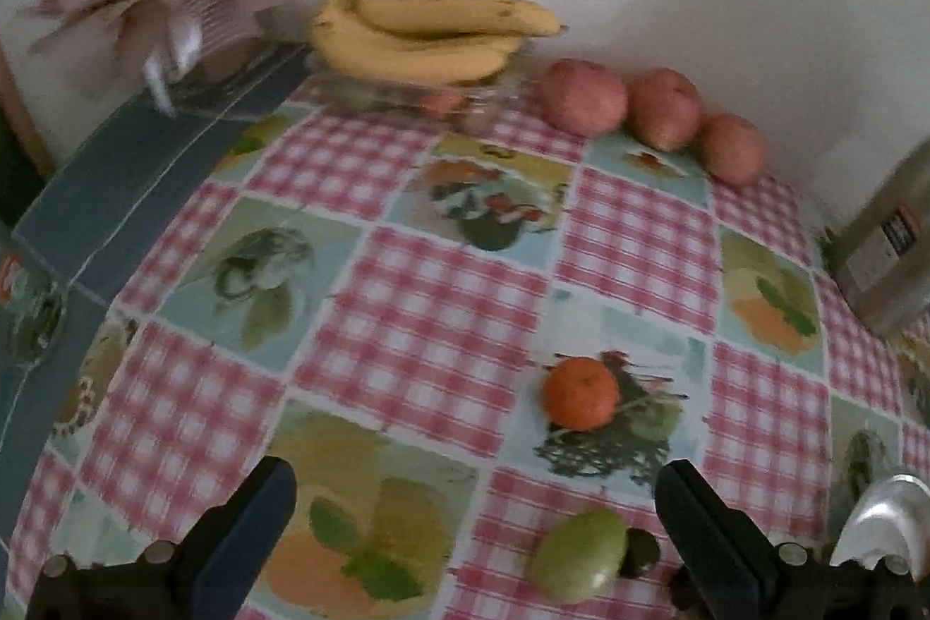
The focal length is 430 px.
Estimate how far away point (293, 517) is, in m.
0.198
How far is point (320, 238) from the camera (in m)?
0.279
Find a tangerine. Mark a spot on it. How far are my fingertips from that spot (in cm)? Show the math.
Where the fingertips would meet: at (470, 445), depth ≈ 13.1 cm
Tangerine: at (579, 388), depth ≈ 21.3 cm
Forward = object depth - fingertip depth = 21.3 - 13.1 = 8.2 cm
Right of the fingertips ≈ 5.4 cm
Down from the fingertips ≈ -0.6 cm
Distance = √(forward² + right² + down²) = √(8.2² + 5.4² + (-0.6)²) = 9.8 cm
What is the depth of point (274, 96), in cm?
36.1
